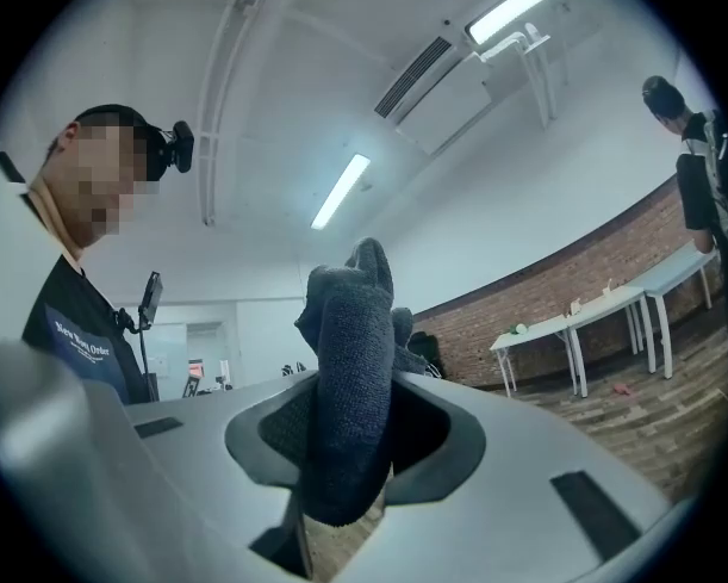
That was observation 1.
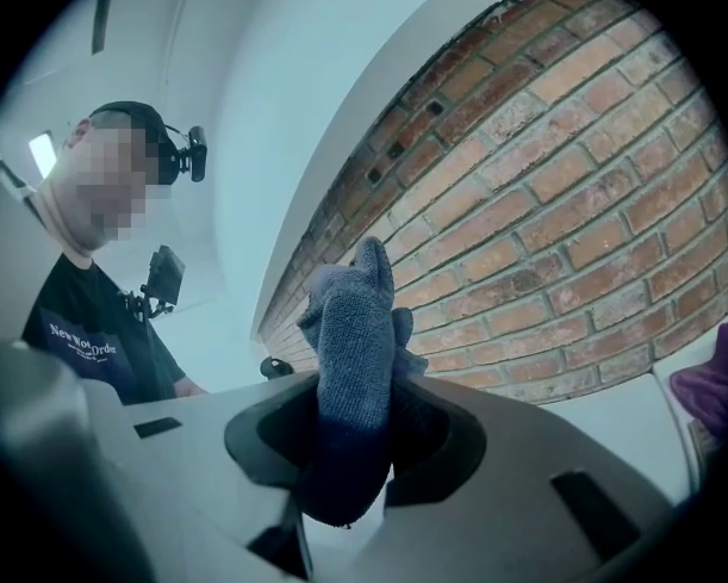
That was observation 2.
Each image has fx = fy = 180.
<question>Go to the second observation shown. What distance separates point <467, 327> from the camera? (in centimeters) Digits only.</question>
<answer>36</answer>
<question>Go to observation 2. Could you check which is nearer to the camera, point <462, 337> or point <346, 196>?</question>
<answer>point <462, 337></answer>
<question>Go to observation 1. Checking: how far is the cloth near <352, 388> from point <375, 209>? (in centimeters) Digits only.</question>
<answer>340</answer>
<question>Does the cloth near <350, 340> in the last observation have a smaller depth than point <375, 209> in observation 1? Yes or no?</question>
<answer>Yes.</answer>
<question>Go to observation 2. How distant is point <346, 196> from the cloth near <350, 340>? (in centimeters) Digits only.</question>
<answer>49</answer>
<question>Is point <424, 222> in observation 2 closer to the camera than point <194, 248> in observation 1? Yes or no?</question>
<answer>Yes.</answer>
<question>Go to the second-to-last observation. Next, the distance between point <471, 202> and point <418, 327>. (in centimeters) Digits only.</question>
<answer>224</answer>
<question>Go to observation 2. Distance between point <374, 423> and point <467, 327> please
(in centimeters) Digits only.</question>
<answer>36</answer>
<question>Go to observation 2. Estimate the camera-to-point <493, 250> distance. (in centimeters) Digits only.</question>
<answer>29</answer>
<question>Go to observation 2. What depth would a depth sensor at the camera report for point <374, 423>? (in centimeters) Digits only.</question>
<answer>8</answer>
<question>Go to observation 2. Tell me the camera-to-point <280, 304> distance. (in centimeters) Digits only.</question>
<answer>112</answer>
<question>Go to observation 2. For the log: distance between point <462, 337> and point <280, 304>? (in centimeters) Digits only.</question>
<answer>107</answer>
